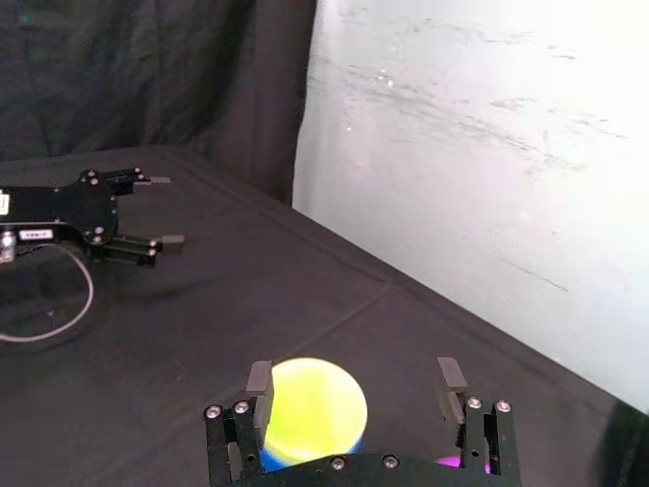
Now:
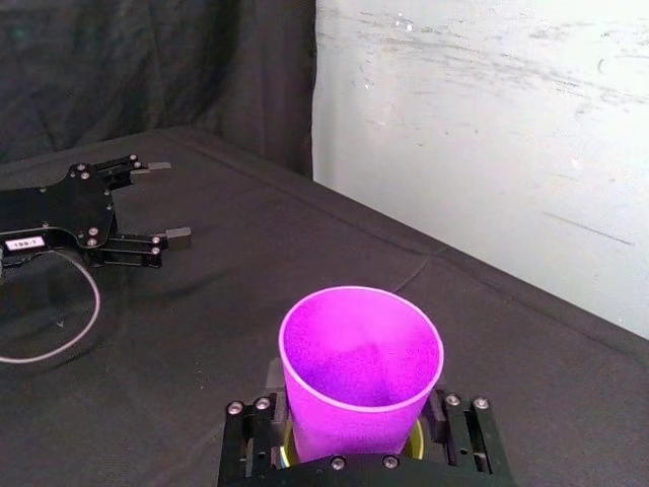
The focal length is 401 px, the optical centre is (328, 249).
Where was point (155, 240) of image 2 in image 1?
[152, 243]
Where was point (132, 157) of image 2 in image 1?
[136, 170]
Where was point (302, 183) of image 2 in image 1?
[282, 209]
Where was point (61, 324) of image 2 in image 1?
[51, 313]
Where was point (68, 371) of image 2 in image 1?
[56, 355]
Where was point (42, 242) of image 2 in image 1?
[50, 235]
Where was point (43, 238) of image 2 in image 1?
[52, 232]
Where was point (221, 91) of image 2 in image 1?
[214, 118]
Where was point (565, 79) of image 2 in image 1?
[517, 143]
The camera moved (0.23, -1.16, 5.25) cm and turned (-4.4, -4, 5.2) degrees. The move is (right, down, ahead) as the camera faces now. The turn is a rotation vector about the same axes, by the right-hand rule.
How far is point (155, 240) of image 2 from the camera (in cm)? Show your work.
In image 1: (152, 243)
Lens distortion: small
Corrected for the turn = (152, 243) rotated by (4.4, 4, -5.2) degrees = (183, 227)
Disparity in x = 183 - 155 = 28 px
Pixels from centre = 183 - 328 = -145 px
Depth = (focal length * move right - pixels from centre * move ahead) / disparity = (401 * 0.23 - (-145) * 5.25) / 28 = (92.23 - (-761.25)) / 28 = 853.48 / 28 = 30.5 cm
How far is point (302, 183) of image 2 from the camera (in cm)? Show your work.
In image 1: (282, 209)
Lens distortion: small
Corrected for the turn = (282, 209) rotated by (4.4, 4, -5.2) degrees = (305, 181)
Disparity in x = 305 - 302 = 3 px, too small to triangulate
Estimated depth ≈ 58.4 cm
